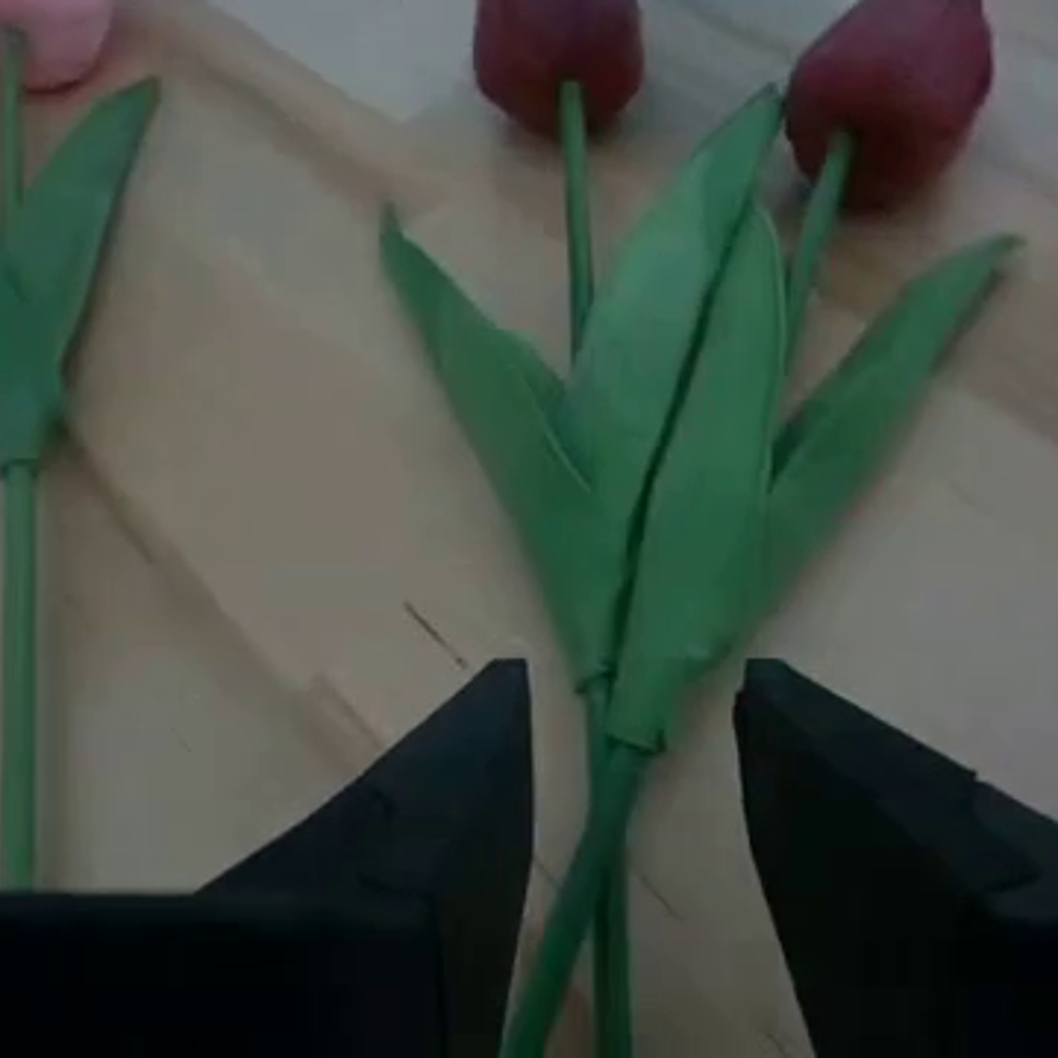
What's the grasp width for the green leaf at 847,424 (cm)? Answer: Approx. 1.4 cm
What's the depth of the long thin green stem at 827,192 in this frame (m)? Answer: Approx. 0.165 m
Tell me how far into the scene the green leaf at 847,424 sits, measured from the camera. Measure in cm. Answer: Approx. 14.8 cm
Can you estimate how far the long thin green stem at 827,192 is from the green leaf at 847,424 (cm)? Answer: Approx. 4.6 cm
